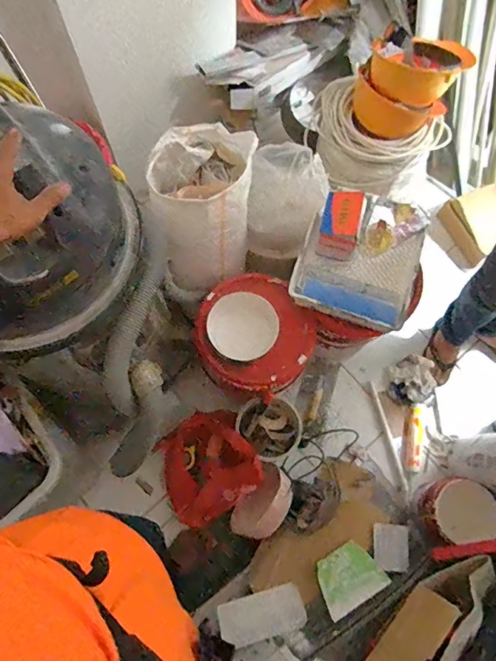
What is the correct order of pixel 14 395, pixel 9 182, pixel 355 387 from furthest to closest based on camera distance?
pixel 355 387
pixel 14 395
pixel 9 182

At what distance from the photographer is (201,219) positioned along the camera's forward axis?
0.992 m

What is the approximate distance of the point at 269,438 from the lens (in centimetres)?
124.5

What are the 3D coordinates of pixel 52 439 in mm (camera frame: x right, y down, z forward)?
(-433, 243, 972)

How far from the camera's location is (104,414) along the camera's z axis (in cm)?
105.4

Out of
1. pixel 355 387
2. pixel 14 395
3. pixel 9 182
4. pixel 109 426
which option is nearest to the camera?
pixel 9 182

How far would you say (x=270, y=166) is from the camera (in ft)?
3.737

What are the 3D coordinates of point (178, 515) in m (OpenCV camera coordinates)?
(-0.199, 0.532, 1.255)

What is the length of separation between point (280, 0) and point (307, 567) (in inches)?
65.30

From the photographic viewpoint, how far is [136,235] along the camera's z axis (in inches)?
32.01

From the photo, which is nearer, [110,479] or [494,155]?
[110,479]

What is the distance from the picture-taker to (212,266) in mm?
1155

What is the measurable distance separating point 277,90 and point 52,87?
2.215 ft

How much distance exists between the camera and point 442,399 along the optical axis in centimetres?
138.1

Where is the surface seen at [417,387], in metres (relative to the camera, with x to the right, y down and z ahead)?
(0.530, 0.177, 1.364)

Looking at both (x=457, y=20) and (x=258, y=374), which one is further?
(x=457, y=20)

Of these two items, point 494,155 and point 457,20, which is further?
point 494,155

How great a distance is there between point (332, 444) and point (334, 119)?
0.941 meters

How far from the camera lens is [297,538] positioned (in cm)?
113.8

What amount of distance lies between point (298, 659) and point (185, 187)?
1114mm

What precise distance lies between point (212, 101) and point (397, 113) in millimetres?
564

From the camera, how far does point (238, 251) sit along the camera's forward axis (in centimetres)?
124.0

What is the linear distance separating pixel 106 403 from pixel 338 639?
0.761m
